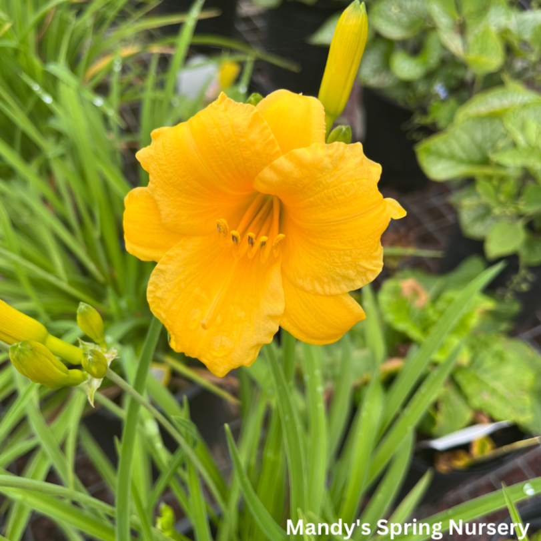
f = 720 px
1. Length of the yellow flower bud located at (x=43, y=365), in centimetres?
1.9 centimeters.
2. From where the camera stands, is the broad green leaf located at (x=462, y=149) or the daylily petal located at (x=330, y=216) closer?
The daylily petal.
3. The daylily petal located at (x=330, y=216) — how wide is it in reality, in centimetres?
3.7 centimeters.
